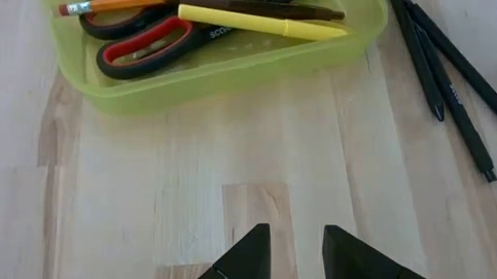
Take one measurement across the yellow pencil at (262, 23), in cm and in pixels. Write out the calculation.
True size ≈ 12.1 cm
Opposite edges: (178, 10), (340, 36)
Size in the image = sqrt((340 - 178)^2 + (36 - 10)^2) = 164 px
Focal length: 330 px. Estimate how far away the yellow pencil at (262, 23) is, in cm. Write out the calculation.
Distance = focal length * true size / size in the image = 330 * 12.1 / 164 = 24.3 cm
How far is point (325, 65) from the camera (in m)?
0.260
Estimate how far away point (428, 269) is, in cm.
22.4
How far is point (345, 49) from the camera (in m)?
0.263
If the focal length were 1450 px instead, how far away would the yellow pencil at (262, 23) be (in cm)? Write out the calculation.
Distance = focal length * true size / size in the image = 1450 * 12.1 / 164 = 107.0 cm
